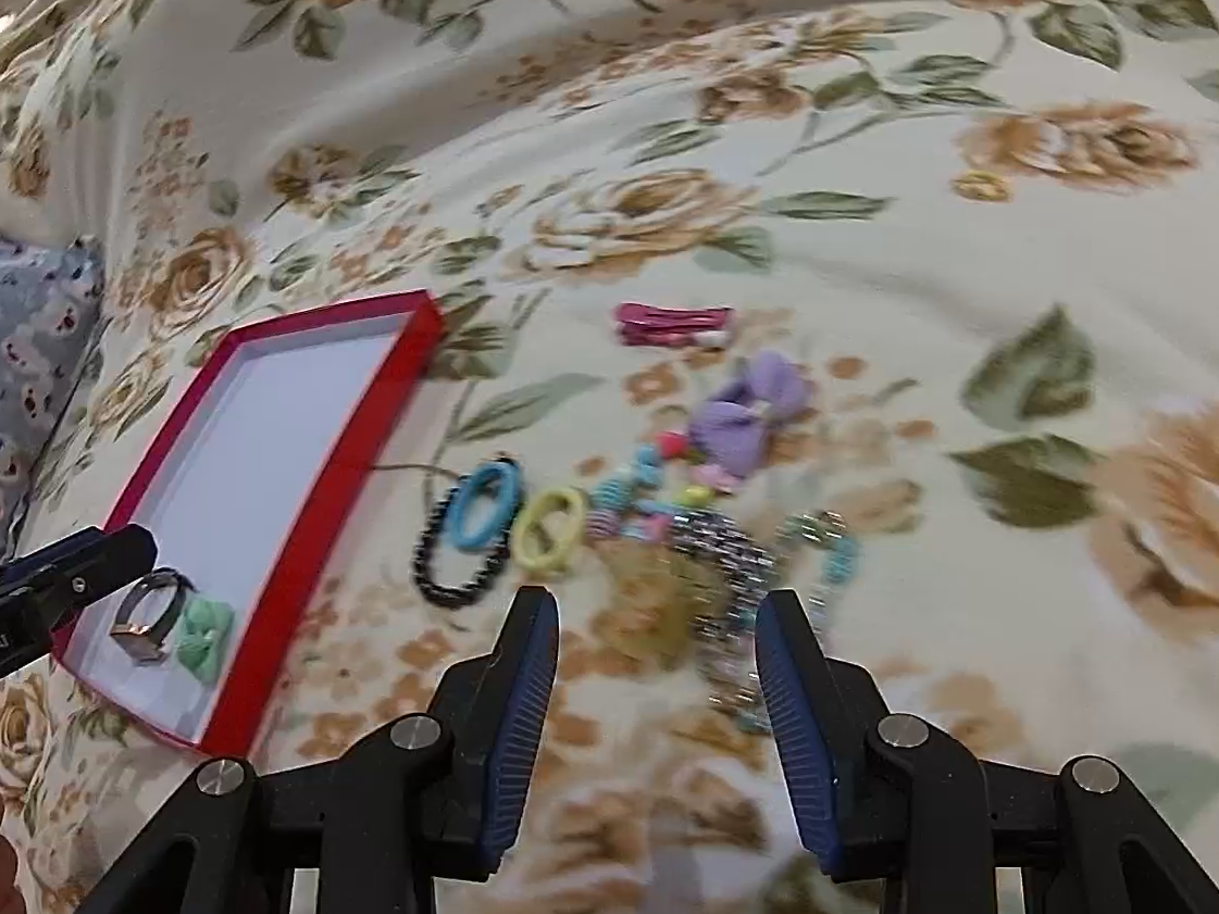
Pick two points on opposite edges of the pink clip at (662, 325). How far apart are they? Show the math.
Actual span ≈ 5.3 cm
Opposite edges: (618, 323), (727, 329)
Span in pixels = √((727 - 618)² + (329 - 323)²) = 109 px
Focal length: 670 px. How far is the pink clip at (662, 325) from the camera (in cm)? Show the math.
Distance = focal length × actual span / span in pixels = 670 × 5.3 / 109 = 32.6 cm
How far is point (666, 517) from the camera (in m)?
0.243
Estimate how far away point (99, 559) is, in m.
0.168
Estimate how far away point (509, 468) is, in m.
0.279
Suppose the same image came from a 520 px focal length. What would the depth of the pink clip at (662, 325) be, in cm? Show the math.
Distance = focal length × actual span / span in pixels = 520 × 5.3 / 109 = 25.3 cm
